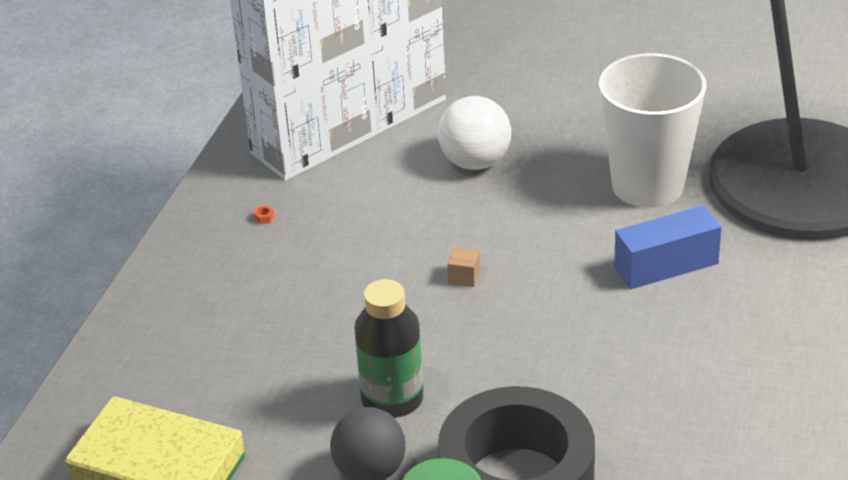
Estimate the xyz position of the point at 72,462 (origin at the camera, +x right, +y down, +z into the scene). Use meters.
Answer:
(-0.263, 0.167, 1.319)

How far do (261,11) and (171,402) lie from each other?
0.347 m

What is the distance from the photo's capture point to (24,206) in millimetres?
2648

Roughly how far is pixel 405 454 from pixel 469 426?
7.2 cm

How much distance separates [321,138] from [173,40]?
1421mm

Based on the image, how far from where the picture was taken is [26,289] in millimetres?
2500

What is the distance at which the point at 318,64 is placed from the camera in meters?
1.573

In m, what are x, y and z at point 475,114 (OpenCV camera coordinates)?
(0.046, -0.112, 1.577)

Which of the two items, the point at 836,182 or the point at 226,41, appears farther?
the point at 226,41

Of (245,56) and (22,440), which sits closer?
(22,440)

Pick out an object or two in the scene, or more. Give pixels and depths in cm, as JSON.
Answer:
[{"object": "cup", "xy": [650, 137], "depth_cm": 150.3}, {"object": "ball", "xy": [367, 444], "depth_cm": 129.0}]

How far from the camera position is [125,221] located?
8.560ft

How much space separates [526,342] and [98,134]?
1.492 m

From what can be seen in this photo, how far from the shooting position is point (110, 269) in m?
2.526

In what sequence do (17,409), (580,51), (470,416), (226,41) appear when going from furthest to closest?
(226,41)
(17,409)
(580,51)
(470,416)

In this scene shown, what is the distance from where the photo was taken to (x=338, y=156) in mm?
1644

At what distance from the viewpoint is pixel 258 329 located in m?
1.465

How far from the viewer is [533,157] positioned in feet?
5.347
